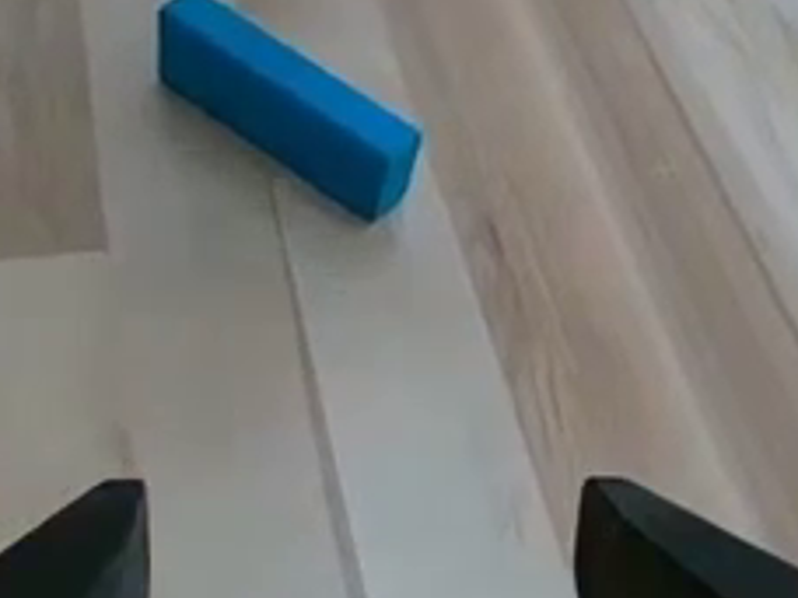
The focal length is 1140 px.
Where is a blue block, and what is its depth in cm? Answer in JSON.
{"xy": [229, 68], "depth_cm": 28.8}
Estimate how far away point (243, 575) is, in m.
0.235
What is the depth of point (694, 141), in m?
0.314
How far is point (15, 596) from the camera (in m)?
0.080
